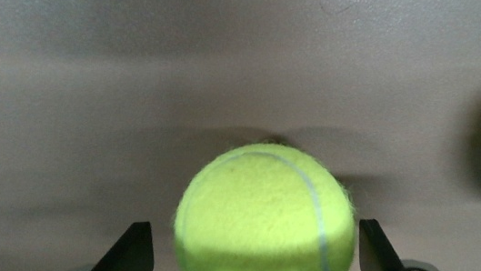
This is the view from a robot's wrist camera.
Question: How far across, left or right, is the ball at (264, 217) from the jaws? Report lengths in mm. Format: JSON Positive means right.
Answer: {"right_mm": 5}

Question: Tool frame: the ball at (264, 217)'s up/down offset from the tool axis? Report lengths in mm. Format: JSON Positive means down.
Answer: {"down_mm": -27}

